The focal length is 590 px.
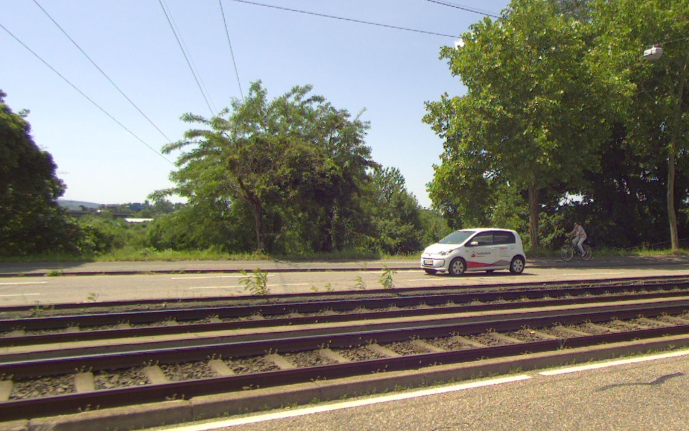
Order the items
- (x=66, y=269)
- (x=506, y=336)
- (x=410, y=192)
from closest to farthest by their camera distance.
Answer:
(x=506, y=336) < (x=66, y=269) < (x=410, y=192)

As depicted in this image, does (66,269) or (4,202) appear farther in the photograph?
(4,202)

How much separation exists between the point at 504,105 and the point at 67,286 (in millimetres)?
18077

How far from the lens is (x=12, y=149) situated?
20700 millimetres

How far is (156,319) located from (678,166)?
1491 inches

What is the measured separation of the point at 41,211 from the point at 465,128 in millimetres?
20137

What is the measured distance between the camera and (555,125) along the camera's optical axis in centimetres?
2524

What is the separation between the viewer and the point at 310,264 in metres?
20.4

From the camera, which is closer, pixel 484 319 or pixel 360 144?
pixel 484 319

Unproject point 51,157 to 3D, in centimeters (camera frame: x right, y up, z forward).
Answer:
(-1026, 198, 2214)

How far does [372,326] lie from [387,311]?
1822mm

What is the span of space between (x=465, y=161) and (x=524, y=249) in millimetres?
7552

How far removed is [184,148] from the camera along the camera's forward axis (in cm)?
3949

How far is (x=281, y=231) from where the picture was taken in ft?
126

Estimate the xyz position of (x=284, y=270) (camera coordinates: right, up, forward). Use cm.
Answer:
(-173, -157, 1768)

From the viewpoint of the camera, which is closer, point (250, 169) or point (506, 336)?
point (506, 336)

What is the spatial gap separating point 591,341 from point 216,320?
5059 millimetres

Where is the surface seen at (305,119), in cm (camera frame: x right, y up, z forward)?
(-268, 658, 4291)

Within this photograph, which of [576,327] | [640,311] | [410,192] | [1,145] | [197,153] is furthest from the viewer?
[410,192]

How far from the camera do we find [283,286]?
13036 millimetres

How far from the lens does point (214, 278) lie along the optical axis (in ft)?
49.2

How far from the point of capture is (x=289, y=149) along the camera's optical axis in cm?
2351

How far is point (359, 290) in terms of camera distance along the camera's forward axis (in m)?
12.0
